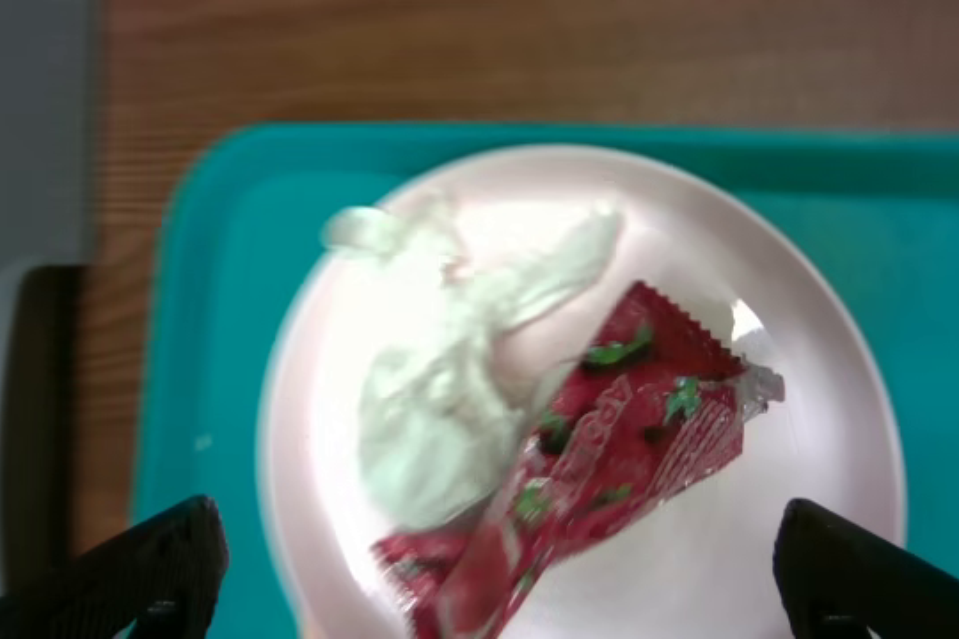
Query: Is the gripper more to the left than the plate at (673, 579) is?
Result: Yes.
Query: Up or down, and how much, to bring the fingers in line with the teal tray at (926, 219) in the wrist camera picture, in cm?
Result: Up 3.2 cm.
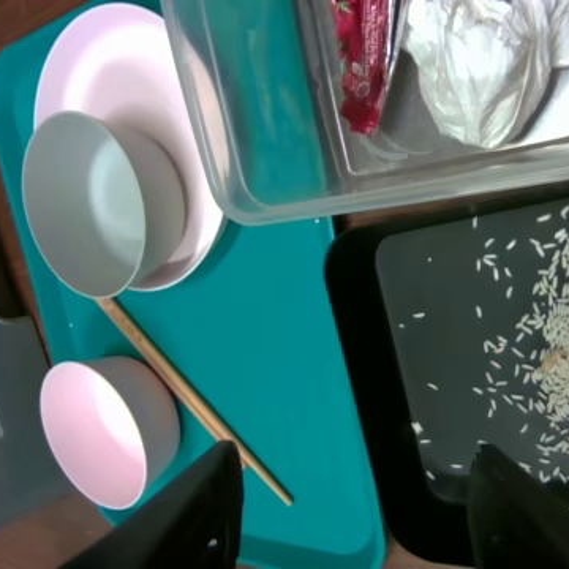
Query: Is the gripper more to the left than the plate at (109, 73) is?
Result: No.
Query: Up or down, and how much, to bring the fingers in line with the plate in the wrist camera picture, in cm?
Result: Up 5.6 cm.
